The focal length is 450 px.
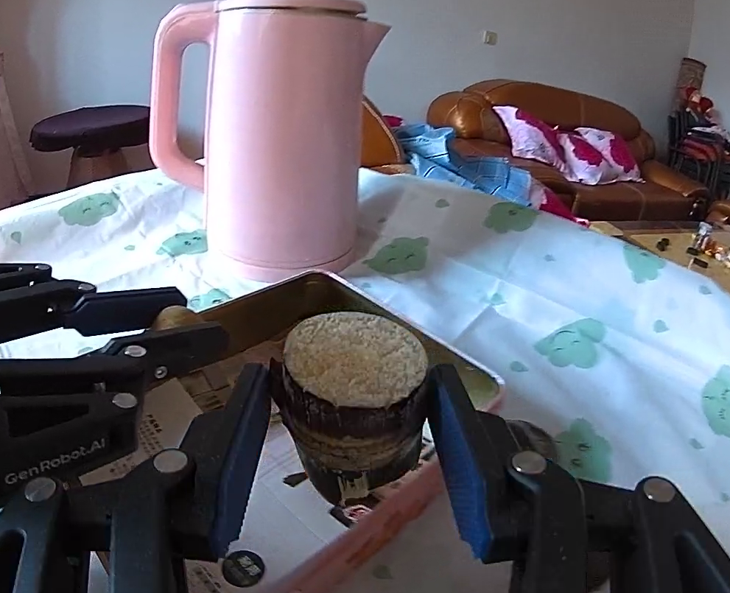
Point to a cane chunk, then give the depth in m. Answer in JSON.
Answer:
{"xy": [354, 397], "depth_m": 0.102}

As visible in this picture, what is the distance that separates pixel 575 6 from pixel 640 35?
865 mm

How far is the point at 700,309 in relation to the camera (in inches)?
12.22

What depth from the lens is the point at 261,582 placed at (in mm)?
161

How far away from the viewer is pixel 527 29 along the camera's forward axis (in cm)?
254.2

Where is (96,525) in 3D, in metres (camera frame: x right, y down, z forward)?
(-0.047, 0.043, 0.063)

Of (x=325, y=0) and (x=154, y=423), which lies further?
(x=325, y=0)

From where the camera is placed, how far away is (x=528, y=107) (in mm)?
2523

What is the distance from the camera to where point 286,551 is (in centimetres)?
17.6

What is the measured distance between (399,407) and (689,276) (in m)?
0.362

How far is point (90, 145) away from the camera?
1.559m

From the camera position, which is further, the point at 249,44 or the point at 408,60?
the point at 408,60

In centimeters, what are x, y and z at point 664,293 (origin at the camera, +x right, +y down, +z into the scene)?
(25.9, 0.3, 32.9)

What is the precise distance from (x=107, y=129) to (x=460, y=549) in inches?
76.60

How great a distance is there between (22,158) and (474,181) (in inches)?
82.11

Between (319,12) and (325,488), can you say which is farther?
(319,12)

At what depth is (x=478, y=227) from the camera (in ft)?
1.340

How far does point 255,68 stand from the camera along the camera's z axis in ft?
0.955
